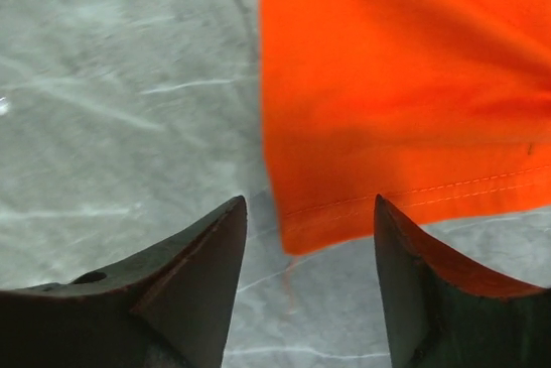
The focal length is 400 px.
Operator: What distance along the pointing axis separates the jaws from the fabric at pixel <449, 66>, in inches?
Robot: 1.2 inches
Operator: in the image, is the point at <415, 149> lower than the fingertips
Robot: No
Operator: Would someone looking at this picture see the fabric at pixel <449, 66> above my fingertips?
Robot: Yes
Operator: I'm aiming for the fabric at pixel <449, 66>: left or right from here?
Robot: Right
